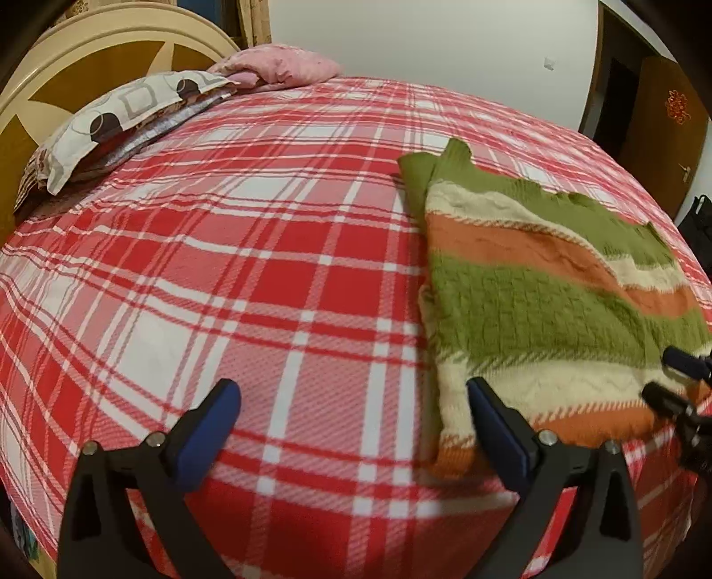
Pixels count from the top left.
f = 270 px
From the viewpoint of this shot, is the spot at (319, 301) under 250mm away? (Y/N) Y.
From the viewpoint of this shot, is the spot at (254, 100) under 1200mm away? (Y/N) Y.
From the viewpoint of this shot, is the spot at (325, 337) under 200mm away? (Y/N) Y.
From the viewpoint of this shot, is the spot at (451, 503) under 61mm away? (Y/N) N.
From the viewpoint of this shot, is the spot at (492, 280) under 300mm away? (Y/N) Y.
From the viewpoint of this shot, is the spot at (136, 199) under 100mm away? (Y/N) N.
